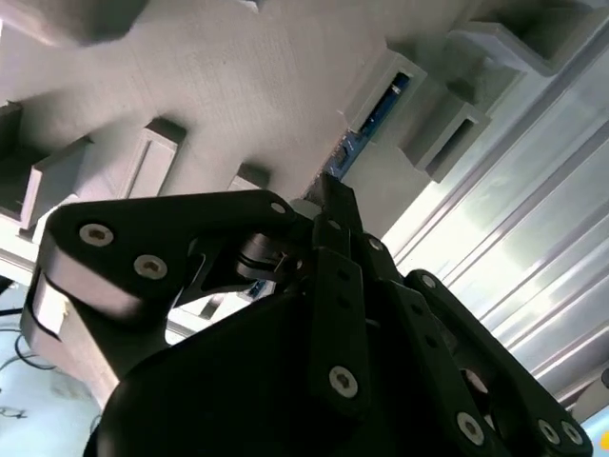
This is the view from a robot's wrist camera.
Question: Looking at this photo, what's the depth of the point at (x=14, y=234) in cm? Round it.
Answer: 22

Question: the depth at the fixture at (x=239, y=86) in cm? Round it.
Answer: 17

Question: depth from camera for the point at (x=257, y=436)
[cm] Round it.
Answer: 6

